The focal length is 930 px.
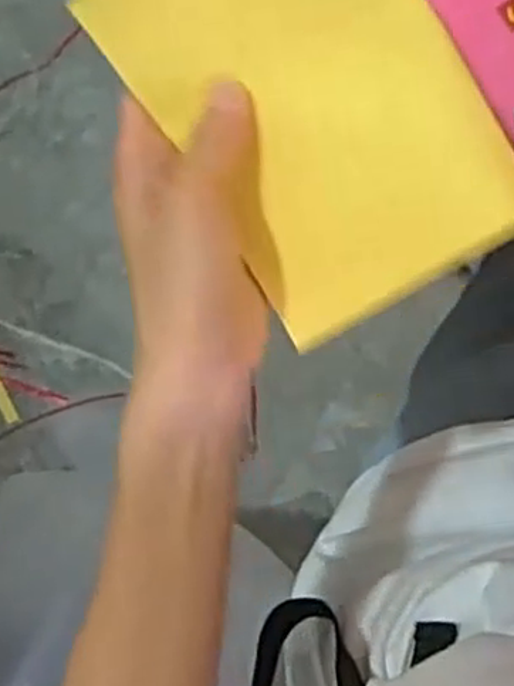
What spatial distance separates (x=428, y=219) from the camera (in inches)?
13.51

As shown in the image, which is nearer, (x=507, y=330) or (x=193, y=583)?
(x=193, y=583)

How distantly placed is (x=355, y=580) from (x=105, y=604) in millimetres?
237

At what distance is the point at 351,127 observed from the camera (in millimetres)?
346

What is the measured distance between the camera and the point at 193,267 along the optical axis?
1.088 ft

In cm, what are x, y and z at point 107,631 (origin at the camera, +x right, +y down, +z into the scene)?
(-5.5, 10.7, 36.0)

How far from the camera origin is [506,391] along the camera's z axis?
0.614m

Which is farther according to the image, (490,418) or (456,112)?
(490,418)

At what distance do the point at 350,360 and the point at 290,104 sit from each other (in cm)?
87.5

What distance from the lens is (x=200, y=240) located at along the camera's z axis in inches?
13.05

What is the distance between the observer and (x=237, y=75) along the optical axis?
1.156 feet

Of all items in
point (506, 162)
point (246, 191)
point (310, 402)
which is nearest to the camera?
point (506, 162)

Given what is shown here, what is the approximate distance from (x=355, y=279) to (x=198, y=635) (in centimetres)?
15.3

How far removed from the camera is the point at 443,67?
1.078 ft

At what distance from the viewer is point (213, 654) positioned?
15.22 inches

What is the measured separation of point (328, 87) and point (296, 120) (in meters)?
0.018

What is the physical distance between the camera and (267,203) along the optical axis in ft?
1.190

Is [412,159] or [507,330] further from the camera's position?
[507,330]

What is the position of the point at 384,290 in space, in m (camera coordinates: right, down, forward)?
(0.049, -0.020, 0.353)

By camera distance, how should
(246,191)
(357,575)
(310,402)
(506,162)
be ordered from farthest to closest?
(310,402) → (357,575) → (246,191) → (506,162)

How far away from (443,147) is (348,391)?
2.921 ft

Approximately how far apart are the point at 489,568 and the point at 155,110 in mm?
299

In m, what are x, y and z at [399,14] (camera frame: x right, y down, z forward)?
(0.052, -0.119, 0.328)
